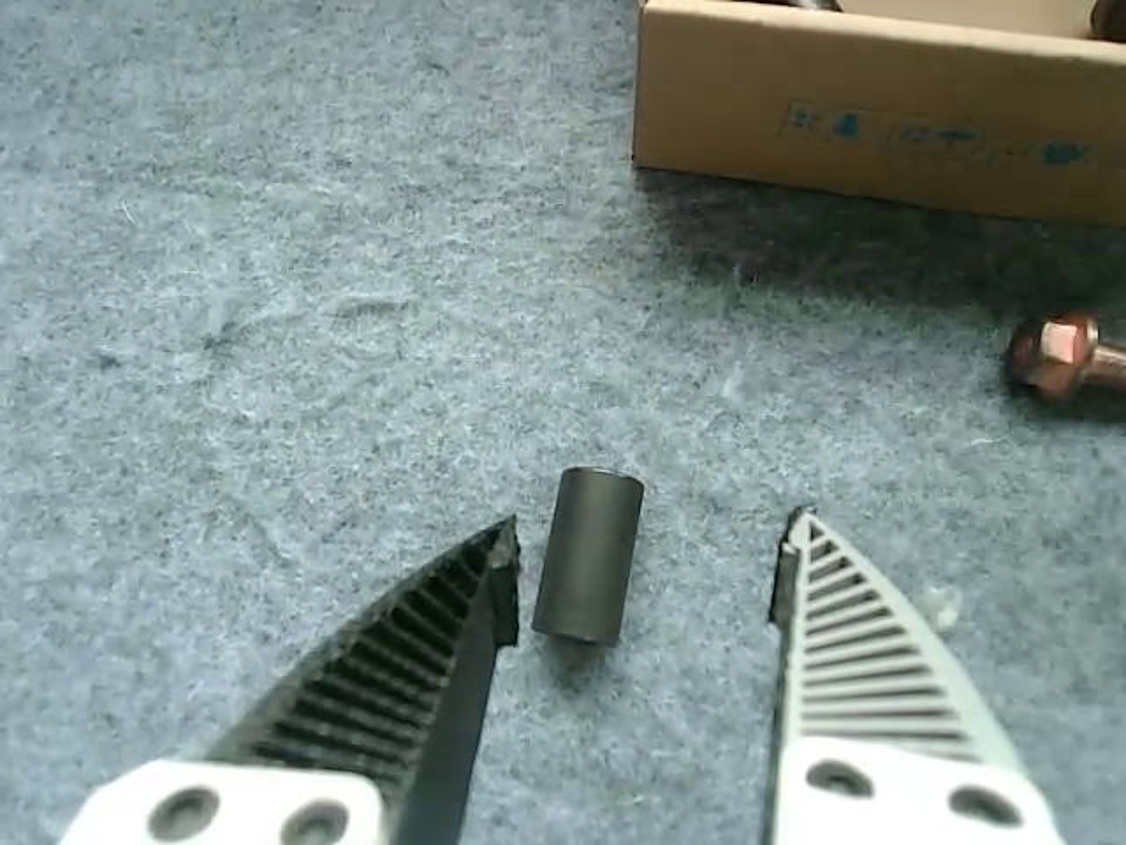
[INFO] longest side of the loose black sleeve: 3.4 cm
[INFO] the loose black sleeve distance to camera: 15.7 cm
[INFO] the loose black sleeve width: 1.7 cm
